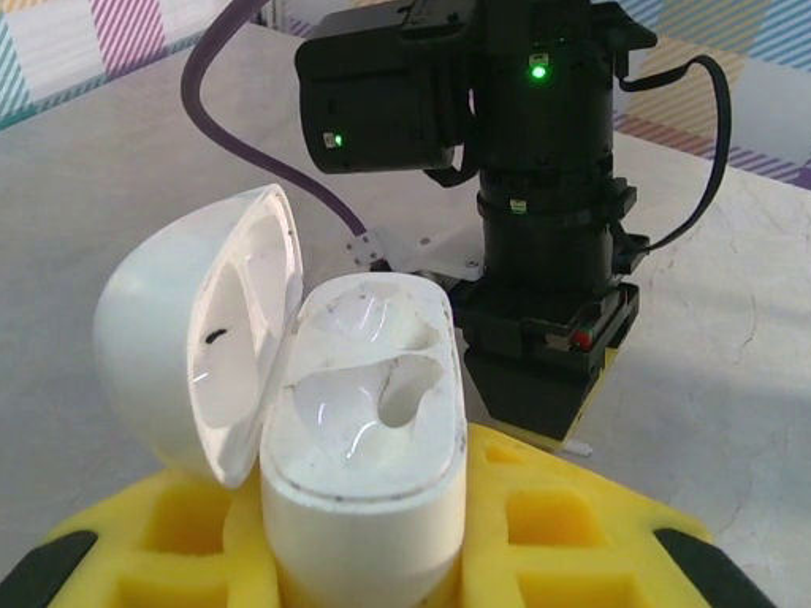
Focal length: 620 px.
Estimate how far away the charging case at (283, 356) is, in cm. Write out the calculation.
Physical span ≈ 4.4 cm
Endpoints: (167, 228), (458, 549)
Span in the image = √((458 - 167)² + (549 - 228)²) = 433 px
Depth = focal length × physical span / span in the image = 620 × 4.4 / 433 = 6.3 cm
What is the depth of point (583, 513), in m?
0.065
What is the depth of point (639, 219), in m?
0.490
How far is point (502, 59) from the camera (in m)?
0.234
